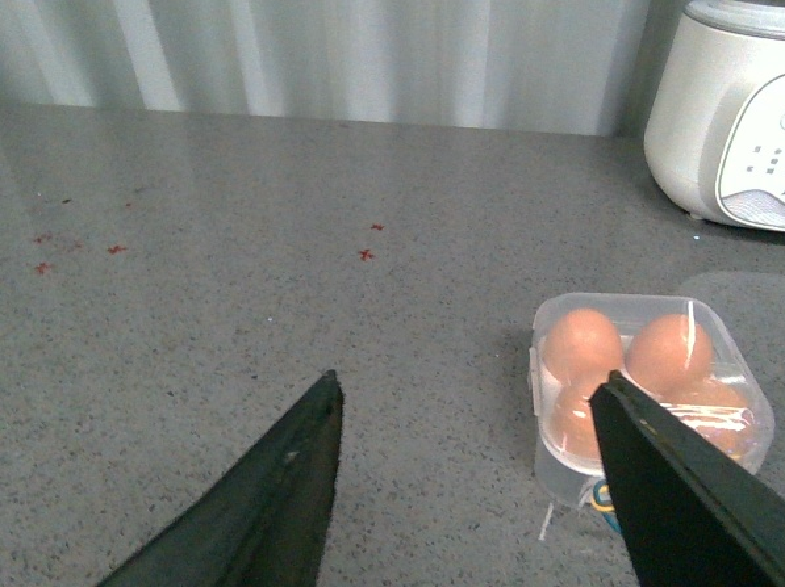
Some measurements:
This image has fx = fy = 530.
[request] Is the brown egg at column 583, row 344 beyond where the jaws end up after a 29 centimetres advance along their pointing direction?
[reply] no
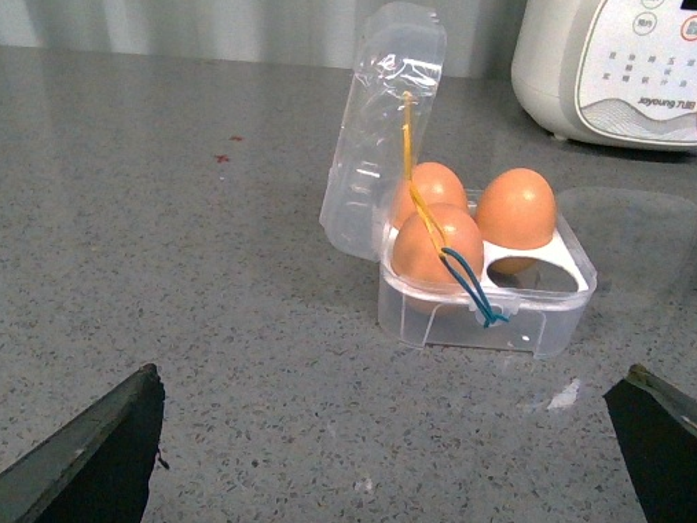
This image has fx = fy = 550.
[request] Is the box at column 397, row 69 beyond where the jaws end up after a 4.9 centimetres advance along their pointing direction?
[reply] yes
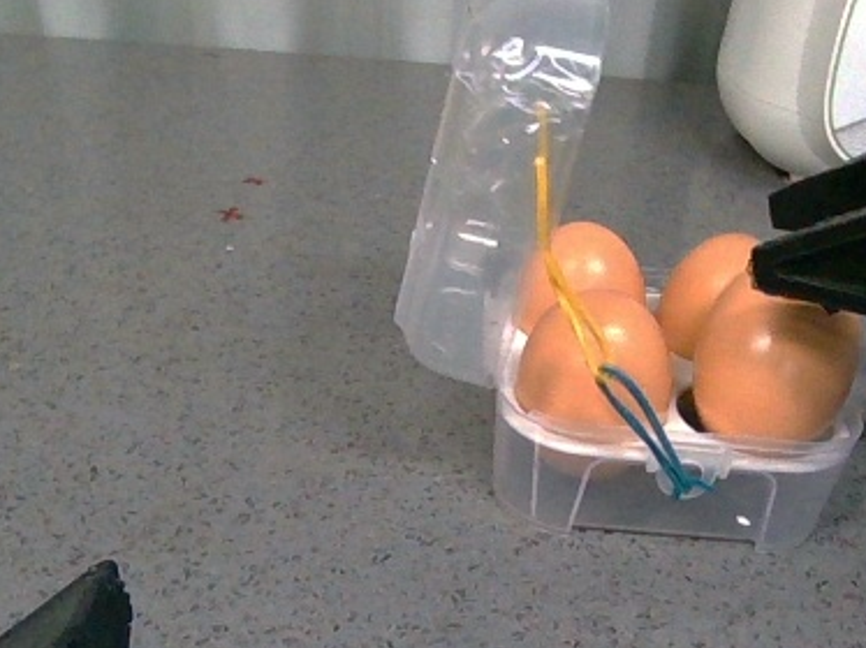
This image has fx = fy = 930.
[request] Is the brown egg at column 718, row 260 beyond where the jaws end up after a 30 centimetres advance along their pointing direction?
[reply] no
